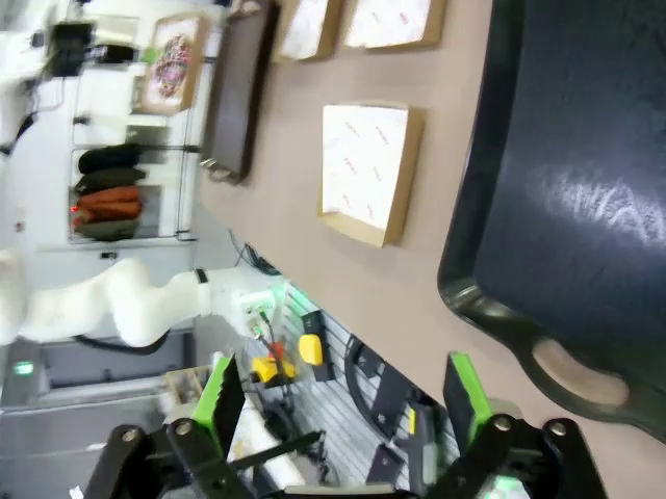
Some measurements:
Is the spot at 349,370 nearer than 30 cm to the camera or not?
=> No.
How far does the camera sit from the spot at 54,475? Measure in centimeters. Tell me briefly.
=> The range from the camera to the spot at 54,475 is 180.1 cm.
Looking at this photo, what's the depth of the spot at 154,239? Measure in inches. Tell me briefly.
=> The depth of the spot at 154,239 is 154.9 in.
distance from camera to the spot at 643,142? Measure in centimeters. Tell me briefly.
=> The spot at 643,142 lies at roughly 18.5 cm from the camera.
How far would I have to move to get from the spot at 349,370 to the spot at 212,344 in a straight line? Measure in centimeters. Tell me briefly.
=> The distance of the spot at 349,370 from the spot at 212,344 is about 337.7 cm.
